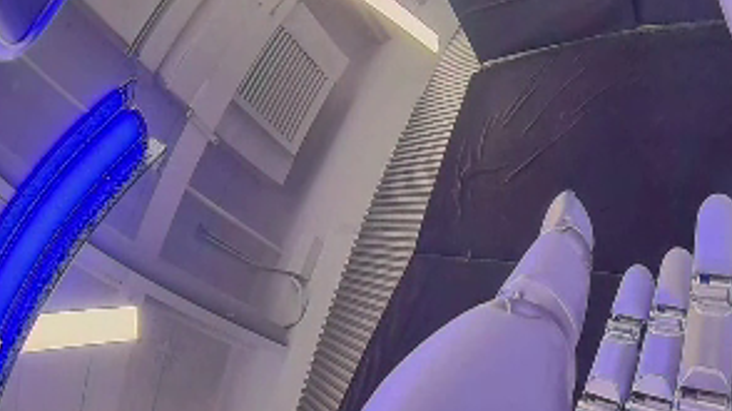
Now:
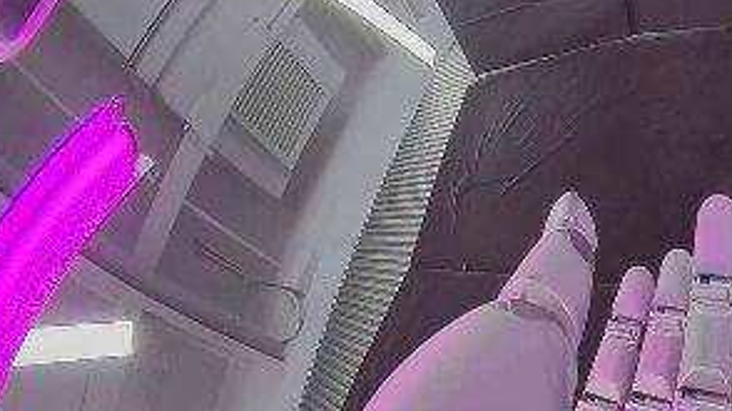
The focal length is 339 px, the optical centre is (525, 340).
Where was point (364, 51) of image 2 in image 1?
[368, 36]
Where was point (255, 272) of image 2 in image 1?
[257, 258]
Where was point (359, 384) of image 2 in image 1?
[363, 371]
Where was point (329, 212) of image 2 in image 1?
[333, 198]
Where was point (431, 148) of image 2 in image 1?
[435, 135]
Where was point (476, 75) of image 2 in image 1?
[481, 63]
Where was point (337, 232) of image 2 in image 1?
[340, 218]
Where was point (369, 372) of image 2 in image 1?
[373, 358]
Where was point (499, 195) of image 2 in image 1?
[503, 183]
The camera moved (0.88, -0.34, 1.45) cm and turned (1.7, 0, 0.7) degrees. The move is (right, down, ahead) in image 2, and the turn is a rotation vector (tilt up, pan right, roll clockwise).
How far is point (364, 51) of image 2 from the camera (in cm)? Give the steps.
Same point in image 1: (368, 36)
Lens distortion: too large to triangulate
Estimated depth ≈ 208.2 cm
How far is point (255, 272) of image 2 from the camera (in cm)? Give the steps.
Same point in image 1: (257, 258)
Lens distortion: too large to triangulate
Estimated depth ≈ 171.3 cm
